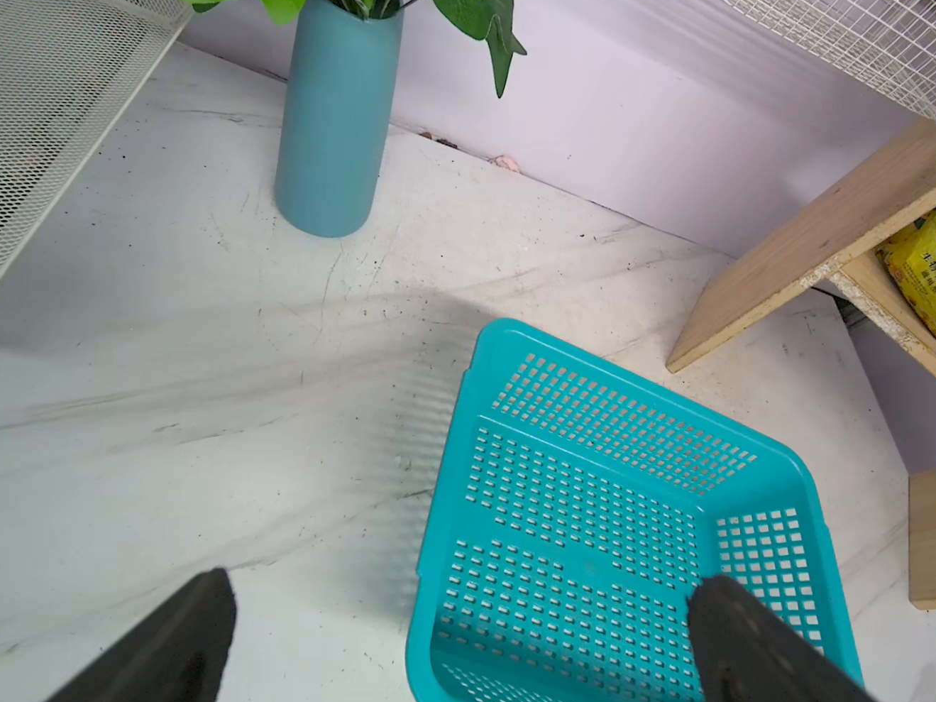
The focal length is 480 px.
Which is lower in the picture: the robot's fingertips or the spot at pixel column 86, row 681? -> In the picture, the spot at pixel column 86, row 681 appears lower than the robot's fingertips.
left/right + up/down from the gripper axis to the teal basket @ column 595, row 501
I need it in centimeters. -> It's 12.1 centimeters right and 26.5 centimeters down in the gripper's frame.
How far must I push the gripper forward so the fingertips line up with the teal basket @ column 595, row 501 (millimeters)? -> About 286 millimeters along the axis.
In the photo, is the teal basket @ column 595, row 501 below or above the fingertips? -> In the photo, the teal basket @ column 595, row 501 is above the fingertips.
